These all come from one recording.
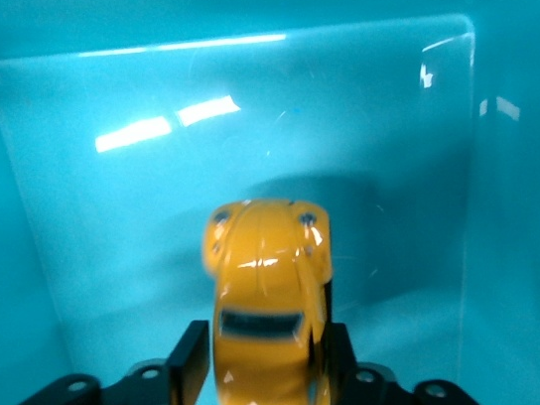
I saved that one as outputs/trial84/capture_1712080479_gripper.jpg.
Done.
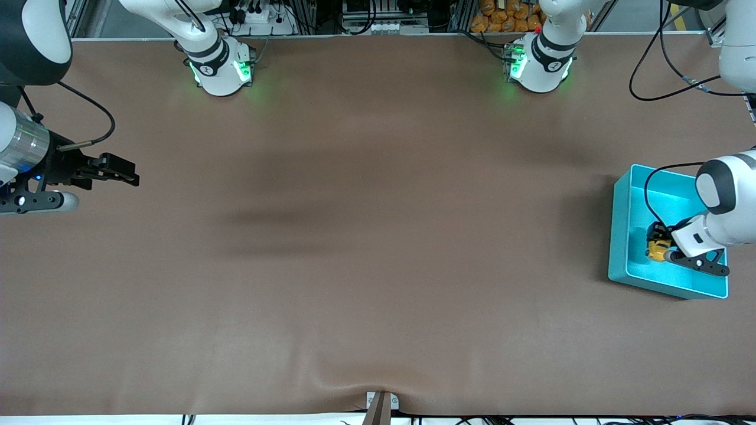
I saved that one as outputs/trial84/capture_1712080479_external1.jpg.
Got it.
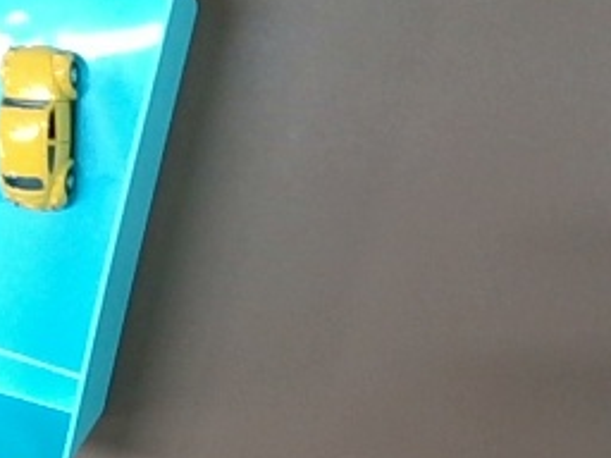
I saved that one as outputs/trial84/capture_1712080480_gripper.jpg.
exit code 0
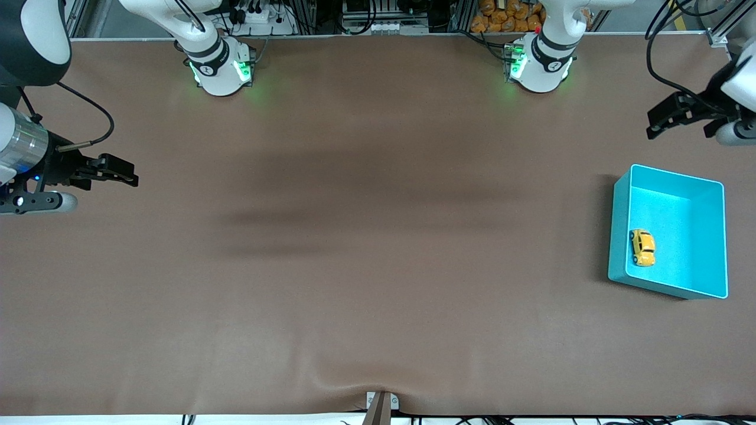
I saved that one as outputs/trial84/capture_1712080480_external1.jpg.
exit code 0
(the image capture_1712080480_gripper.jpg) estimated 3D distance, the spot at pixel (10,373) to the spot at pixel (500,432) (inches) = 14
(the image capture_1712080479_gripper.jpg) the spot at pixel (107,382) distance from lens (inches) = 9
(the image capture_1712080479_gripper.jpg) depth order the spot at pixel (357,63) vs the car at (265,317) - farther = spot at pixel (357,63)
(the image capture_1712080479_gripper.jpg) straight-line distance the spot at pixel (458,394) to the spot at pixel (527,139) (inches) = 4
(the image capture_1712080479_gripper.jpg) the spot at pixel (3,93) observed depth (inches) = 7
